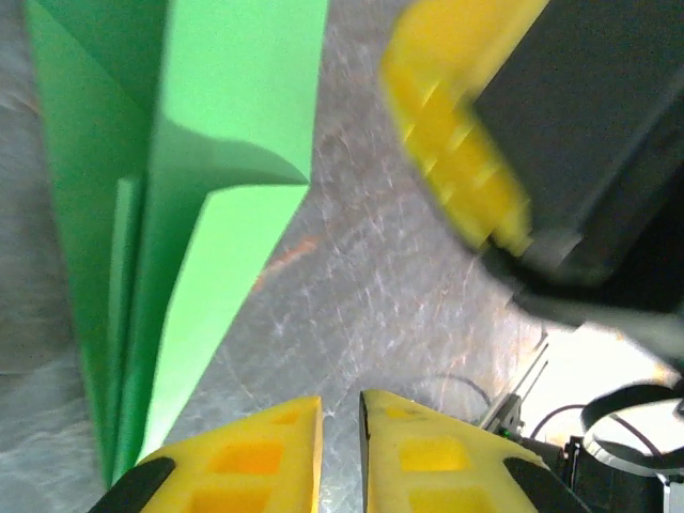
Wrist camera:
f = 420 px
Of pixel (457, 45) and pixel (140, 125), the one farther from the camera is pixel (140, 125).
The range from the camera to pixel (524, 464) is 61 millimetres.
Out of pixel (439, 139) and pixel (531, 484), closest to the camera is pixel (531, 484).
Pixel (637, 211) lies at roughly 86 millimetres from the camera.
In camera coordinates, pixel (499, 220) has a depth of 99 millimetres.
